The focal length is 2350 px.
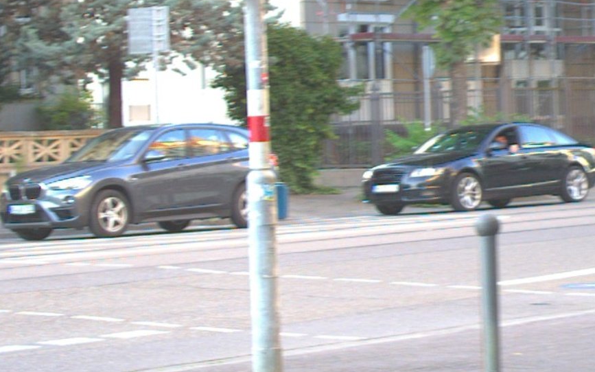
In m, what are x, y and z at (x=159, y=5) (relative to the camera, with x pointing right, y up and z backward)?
(-2.46, 3.20, -42.12)

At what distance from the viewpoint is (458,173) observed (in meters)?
37.6

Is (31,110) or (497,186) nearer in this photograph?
(497,186)

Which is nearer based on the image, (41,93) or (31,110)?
(41,93)

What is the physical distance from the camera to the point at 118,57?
42.7 metres

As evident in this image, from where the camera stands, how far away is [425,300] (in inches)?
805

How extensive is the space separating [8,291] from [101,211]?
35.0ft

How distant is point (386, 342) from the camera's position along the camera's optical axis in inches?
661

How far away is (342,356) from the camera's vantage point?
15.3 m

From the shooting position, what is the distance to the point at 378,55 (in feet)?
188

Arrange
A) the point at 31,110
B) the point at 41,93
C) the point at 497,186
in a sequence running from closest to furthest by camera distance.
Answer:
the point at 497,186
the point at 41,93
the point at 31,110

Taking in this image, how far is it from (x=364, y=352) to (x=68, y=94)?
34.6 m

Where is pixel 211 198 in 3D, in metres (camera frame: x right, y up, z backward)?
(-1.23, -0.17, -33.49)

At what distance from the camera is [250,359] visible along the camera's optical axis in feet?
51.6

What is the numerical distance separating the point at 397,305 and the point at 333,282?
8.08 feet

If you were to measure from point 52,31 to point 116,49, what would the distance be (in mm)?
1224

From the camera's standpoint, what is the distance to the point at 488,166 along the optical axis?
3806 centimetres

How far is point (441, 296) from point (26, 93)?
24.8 meters

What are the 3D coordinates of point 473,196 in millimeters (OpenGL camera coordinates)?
(2833, -172, -37737)

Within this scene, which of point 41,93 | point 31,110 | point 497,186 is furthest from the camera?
point 31,110

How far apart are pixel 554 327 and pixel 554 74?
47.2m

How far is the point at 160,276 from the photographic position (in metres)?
23.5
